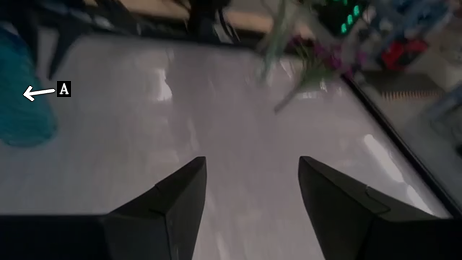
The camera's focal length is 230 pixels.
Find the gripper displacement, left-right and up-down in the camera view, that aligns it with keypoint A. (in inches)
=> left by 8.4; up by 0.3
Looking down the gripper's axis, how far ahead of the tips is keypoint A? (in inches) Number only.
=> 5.1
